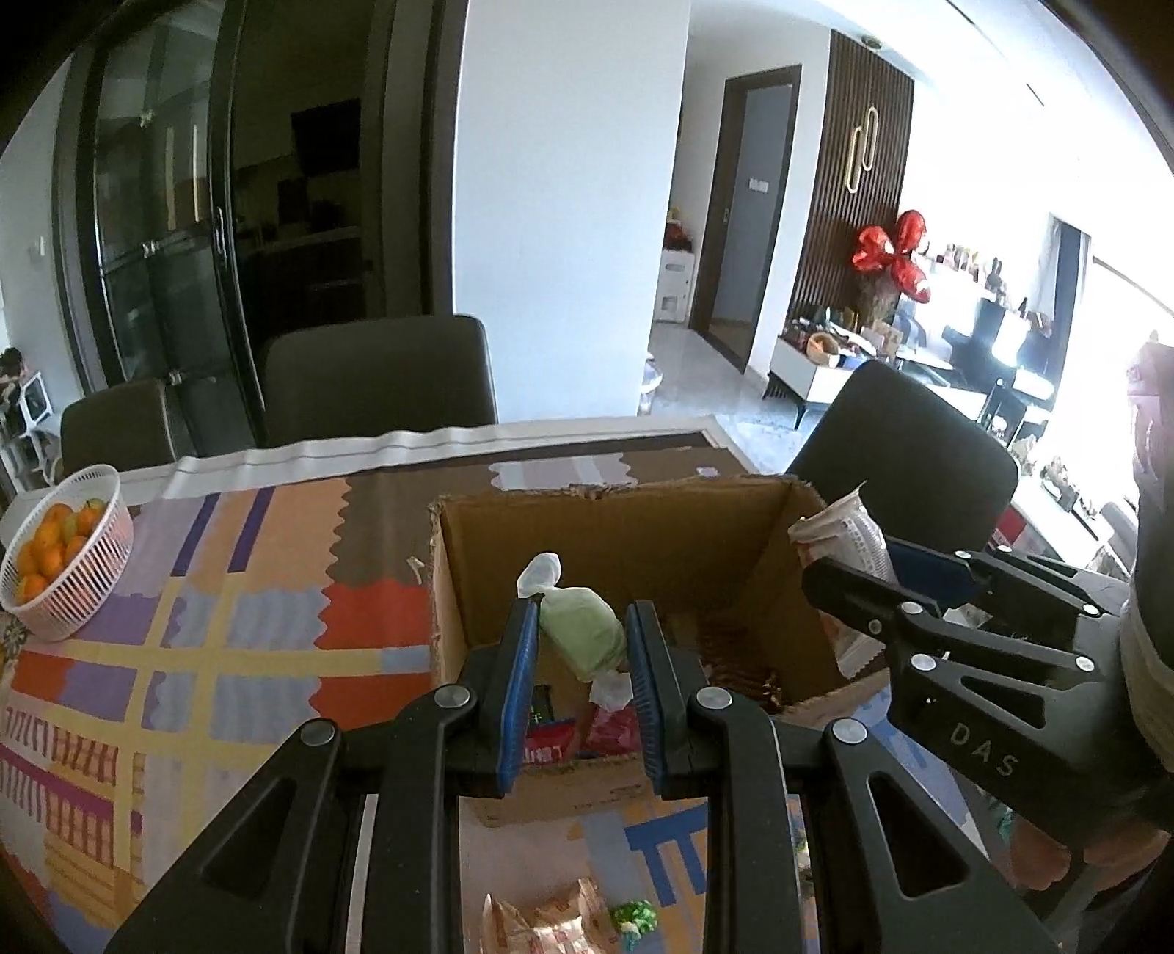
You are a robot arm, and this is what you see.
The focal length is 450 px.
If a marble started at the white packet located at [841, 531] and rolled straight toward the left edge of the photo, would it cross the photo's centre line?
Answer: yes
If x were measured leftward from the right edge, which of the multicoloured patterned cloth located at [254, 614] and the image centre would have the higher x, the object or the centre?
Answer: the object
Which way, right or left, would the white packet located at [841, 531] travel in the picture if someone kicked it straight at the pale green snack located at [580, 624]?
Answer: left
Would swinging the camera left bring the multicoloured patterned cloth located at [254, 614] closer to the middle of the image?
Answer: yes
